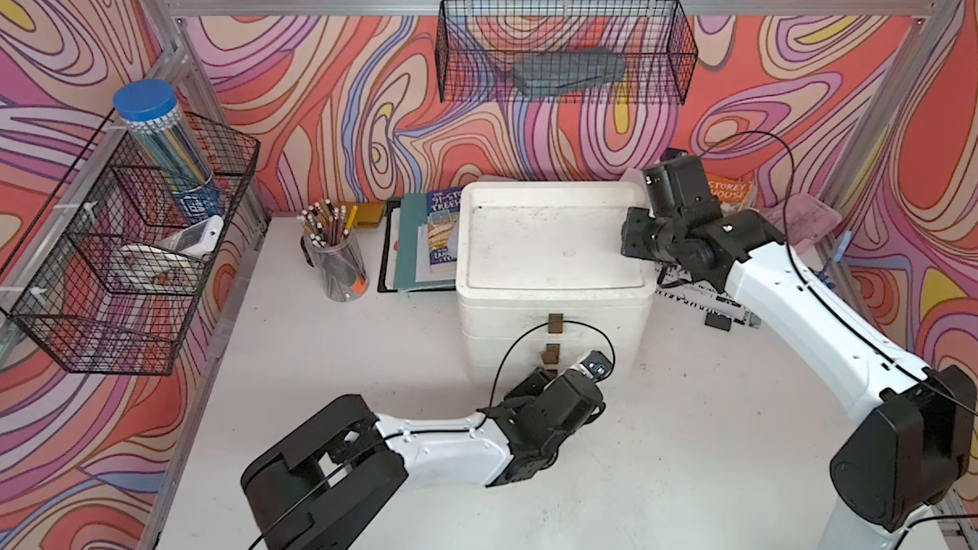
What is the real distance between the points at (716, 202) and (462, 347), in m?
0.44
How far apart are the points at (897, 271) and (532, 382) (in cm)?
71.7
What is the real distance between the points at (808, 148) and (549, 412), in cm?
81.5
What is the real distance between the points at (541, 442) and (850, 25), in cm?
84.0
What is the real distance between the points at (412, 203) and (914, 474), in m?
0.96
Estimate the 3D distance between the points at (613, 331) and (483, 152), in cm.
48.9
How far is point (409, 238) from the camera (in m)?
1.16
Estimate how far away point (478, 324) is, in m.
0.83
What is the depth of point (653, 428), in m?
0.93
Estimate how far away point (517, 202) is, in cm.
90.1
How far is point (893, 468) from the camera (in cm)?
46.0
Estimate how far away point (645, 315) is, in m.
0.82
